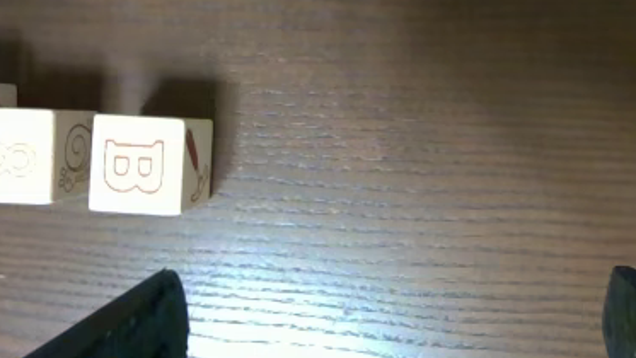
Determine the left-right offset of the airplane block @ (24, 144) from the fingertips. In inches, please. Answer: left by 4.5 inches
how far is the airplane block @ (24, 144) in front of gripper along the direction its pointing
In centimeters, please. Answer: about 8.2 centimeters
